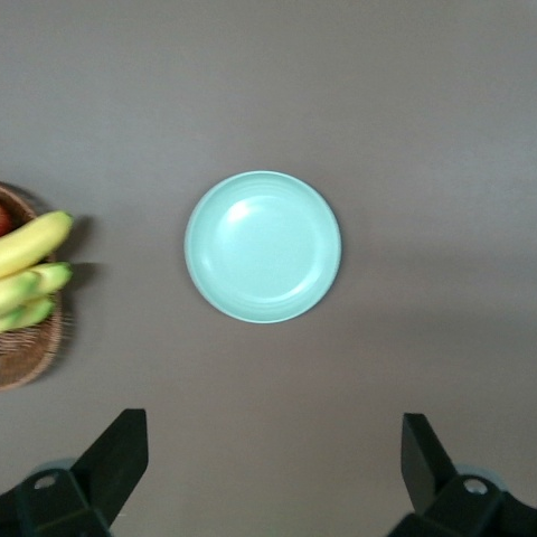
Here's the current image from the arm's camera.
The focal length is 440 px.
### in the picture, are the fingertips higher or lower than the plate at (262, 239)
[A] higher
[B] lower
[B]

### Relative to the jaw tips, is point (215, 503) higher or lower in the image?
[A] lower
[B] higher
[A]

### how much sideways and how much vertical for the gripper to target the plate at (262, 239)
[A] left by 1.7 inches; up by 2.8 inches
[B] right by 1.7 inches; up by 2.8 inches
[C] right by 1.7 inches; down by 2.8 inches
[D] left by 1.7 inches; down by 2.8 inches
[A]

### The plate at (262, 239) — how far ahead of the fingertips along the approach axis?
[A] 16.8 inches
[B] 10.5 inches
[A]

